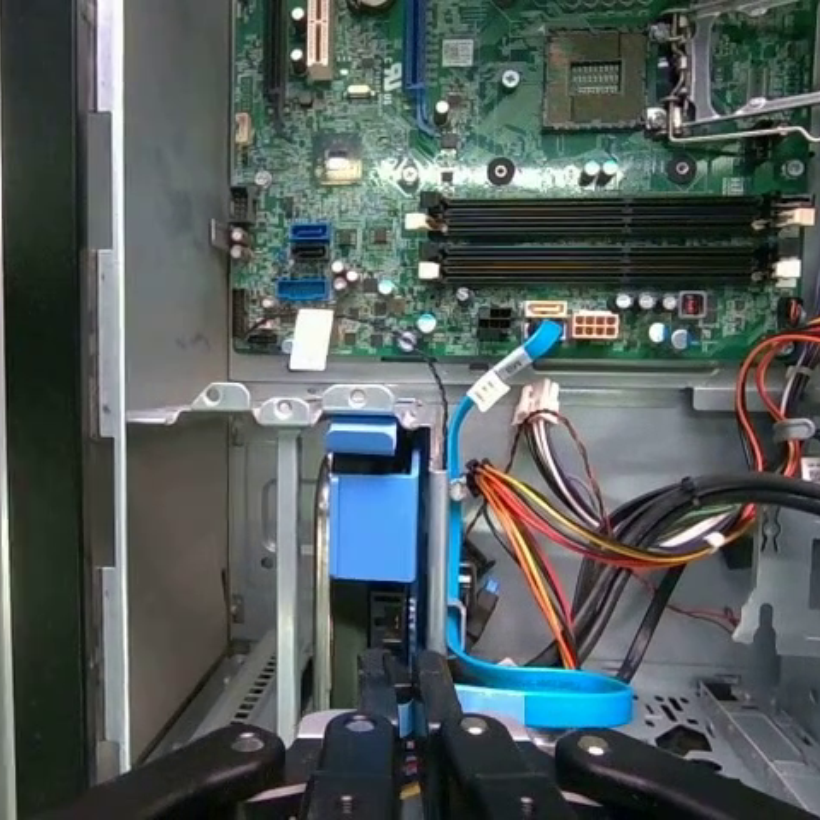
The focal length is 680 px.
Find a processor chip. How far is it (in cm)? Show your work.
Position in the image: (593, 86)
Edges: (545, 80), (644, 80)
Apparent size = 644 - 545 = 99 px
Physical size ≈ 4.1 cm
Distance from the camera = focal length * physical size / apparent size = 680 * 4.1 / 99 = 28.2 cm
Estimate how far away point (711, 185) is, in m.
0.281
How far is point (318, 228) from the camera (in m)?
0.298
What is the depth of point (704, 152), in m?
0.280
